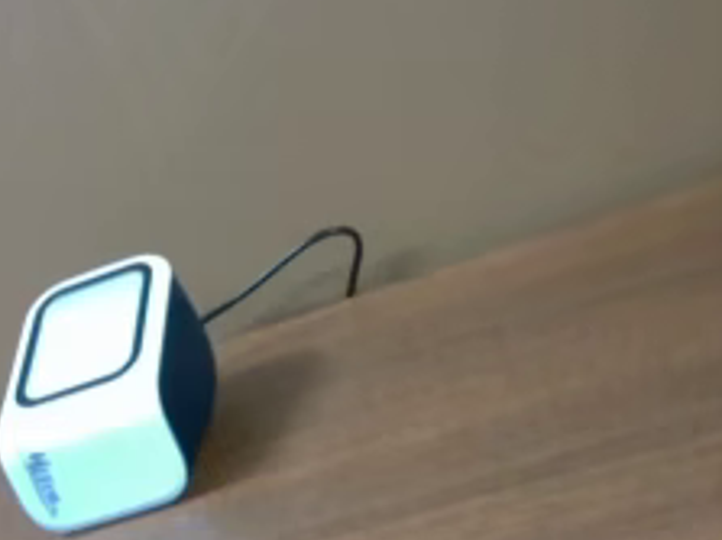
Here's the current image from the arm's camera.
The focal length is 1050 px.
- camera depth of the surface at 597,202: 629 mm
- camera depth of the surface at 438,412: 493 mm
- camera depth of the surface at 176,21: 611 mm
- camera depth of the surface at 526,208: 636 mm
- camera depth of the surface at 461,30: 593 mm
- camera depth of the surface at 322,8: 598 mm
